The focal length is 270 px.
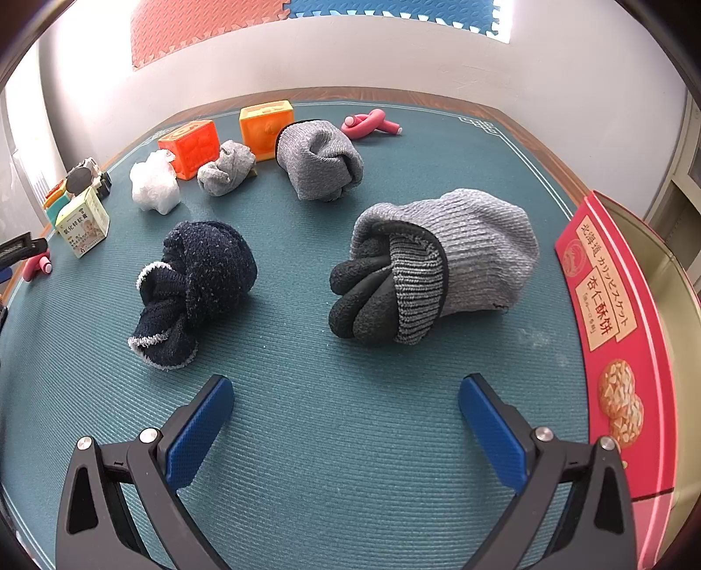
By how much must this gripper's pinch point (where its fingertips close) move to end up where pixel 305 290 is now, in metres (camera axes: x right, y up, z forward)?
(-0.023, 0.041, 0.020)

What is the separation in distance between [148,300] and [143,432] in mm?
71

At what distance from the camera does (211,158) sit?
25.2 cm

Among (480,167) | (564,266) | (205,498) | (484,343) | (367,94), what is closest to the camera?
(205,498)

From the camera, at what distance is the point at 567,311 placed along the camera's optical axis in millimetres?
137

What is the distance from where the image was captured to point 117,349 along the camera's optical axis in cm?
12.5

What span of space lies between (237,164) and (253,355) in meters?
0.168

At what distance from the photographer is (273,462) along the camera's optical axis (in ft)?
0.315

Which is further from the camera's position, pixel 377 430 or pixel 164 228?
pixel 164 228

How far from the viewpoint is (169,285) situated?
10.6cm

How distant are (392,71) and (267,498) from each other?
827mm

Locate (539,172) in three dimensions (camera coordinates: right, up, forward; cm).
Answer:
(26.5, 17.2, 26.5)

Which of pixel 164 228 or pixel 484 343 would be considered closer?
pixel 484 343

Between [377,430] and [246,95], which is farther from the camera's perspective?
[246,95]

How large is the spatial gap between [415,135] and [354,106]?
7.04 inches

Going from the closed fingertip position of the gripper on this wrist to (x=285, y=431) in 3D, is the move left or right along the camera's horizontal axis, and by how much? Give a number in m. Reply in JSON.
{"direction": "left", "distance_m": 0.027}

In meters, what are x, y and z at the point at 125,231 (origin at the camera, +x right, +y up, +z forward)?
(-0.219, 0.068, 0.198)

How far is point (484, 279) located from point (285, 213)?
0.483 ft

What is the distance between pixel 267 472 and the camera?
0.093 meters

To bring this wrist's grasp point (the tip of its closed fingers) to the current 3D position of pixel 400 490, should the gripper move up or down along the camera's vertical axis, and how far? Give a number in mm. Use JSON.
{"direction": "down", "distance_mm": 42}

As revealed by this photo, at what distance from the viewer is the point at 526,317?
0.445 feet

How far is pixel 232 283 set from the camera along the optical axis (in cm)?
11.8

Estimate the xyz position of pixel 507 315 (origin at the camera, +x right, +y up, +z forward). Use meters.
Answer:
(0.095, -0.010, 0.137)

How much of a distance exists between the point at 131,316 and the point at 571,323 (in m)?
0.294

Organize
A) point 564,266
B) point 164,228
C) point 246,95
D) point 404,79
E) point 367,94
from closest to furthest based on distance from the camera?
point 564,266
point 164,228
point 367,94
point 404,79
point 246,95

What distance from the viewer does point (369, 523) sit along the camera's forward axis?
8.0 centimetres

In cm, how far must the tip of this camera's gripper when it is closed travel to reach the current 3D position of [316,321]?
3.1
